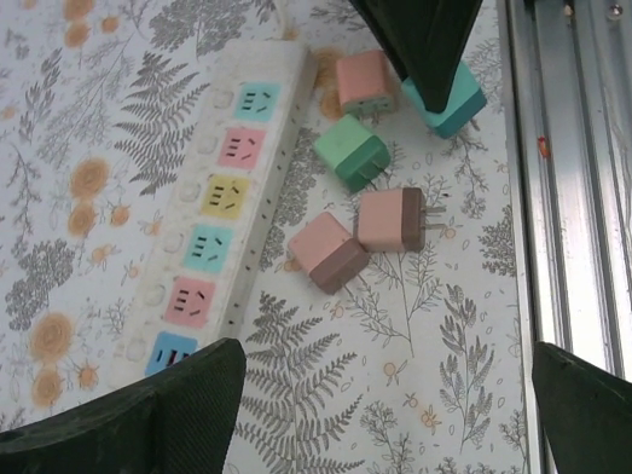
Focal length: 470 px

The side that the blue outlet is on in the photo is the left.
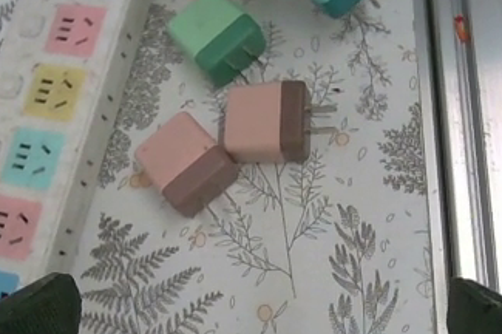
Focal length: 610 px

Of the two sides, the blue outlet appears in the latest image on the left.
